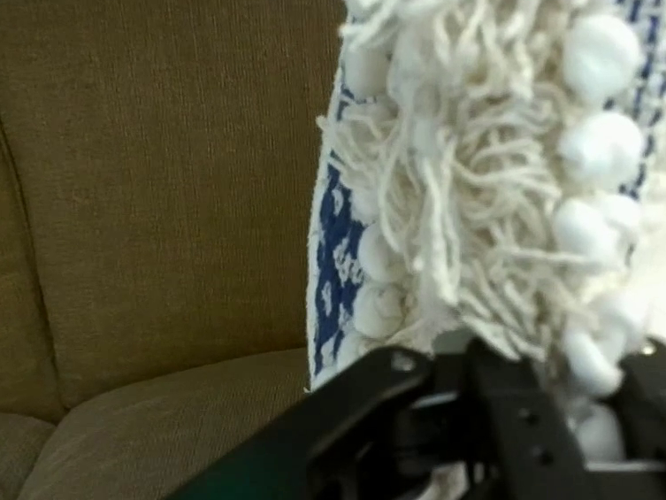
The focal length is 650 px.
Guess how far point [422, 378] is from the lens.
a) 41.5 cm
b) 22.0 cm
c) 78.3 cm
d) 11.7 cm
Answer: d) 11.7 cm
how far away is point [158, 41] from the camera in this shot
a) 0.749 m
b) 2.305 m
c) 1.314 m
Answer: a) 0.749 m
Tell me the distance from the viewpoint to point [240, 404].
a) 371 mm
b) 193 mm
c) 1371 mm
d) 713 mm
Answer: d) 713 mm
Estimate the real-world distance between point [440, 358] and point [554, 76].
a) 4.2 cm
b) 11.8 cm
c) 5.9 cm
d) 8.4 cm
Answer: c) 5.9 cm
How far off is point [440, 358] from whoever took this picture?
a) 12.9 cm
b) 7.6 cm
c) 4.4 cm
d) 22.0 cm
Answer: a) 12.9 cm
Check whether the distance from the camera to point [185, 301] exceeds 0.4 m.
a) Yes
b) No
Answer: a) Yes
